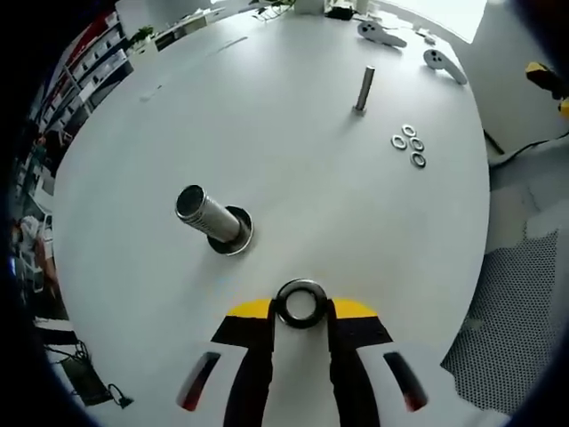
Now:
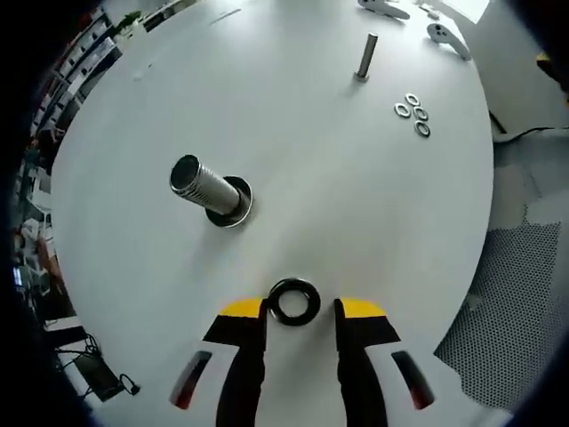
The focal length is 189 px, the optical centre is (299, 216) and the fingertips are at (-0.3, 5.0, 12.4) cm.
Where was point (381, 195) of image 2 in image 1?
[378, 225]
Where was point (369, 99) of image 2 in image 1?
[366, 131]
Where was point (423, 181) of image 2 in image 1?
[419, 211]
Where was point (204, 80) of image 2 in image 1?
[210, 108]
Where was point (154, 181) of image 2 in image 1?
[156, 202]
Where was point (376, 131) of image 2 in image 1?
[373, 163]
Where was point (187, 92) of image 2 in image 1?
[192, 118]
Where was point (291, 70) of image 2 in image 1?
[292, 102]
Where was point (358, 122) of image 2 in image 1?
[356, 155]
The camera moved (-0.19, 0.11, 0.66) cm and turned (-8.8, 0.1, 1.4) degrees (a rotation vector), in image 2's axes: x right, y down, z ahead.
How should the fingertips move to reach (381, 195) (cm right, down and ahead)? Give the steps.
In image 1: (378, 225)
Lens distortion: small
Corrected for the turn = (378, 225) rotated by (8.8, -0.1, -1.4) degrees = (378, 194)
Disparity in x = 378 − 381 = -3 px, too small to triangulate
Depth by eye ≈ 13.5 cm
Right of the camera ≈ 6.3 cm
Down from the camera ≈ -1.7 cm
Offset = (right, down, depth) − fingertips = (6.3, -1.7, 13.5) − (-0.3, 5.0, 12.4) = (6.6, -6.7, 1.1) cm
Between the fingers? no
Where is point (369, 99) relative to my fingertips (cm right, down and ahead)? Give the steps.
In image 1: (366, 131)
Lens distortion: too large to triangulate
Depth by eye ≈ 15.1 cm
Right of the camera ≈ 6.9 cm
Down from the camera ≈ -11.6 cm
Offset = (right, down, depth) − fingertips = (6.9, -11.6, 15.1) − (-0.3, 5.0, 12.4) = (7.2, -16.6, 2.7) cm
Between the fingers? no
